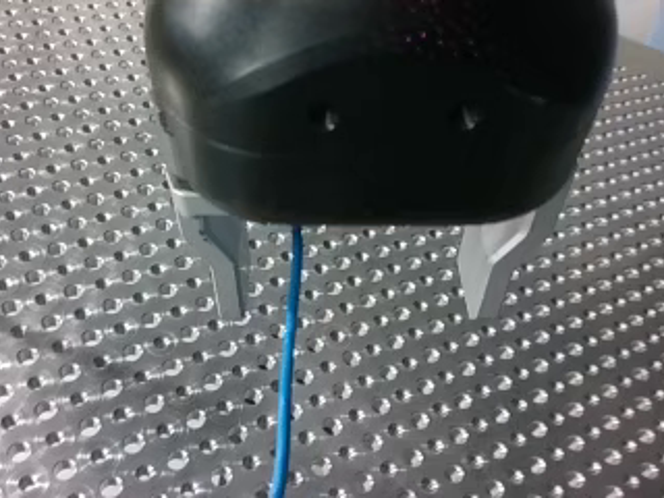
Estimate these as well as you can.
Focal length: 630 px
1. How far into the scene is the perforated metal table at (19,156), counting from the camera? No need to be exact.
0.36 metres
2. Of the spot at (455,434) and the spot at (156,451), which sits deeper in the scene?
the spot at (455,434)
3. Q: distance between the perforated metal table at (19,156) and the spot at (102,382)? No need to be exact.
0.16 metres
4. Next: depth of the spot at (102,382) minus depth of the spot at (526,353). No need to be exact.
-0.07 metres
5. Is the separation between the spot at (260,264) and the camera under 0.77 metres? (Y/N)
Y
